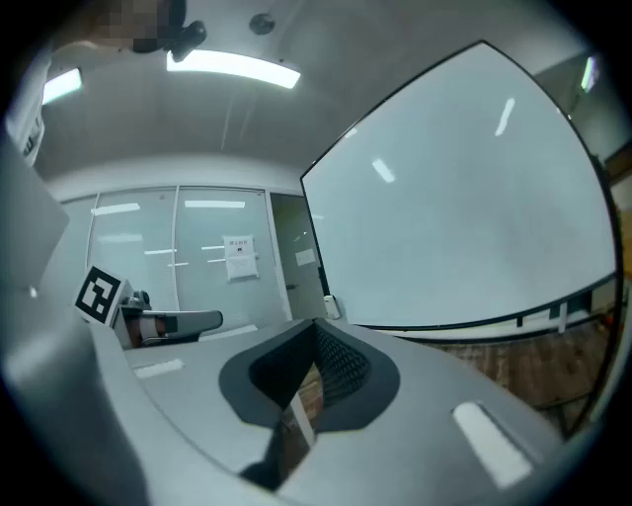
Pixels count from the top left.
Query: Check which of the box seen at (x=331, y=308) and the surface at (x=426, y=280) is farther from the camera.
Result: box seen at (x=331, y=308)
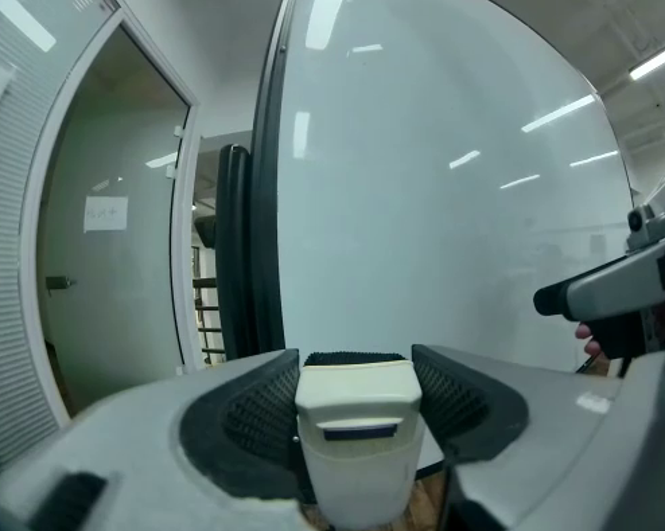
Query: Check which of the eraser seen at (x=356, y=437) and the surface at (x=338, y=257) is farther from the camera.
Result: surface at (x=338, y=257)
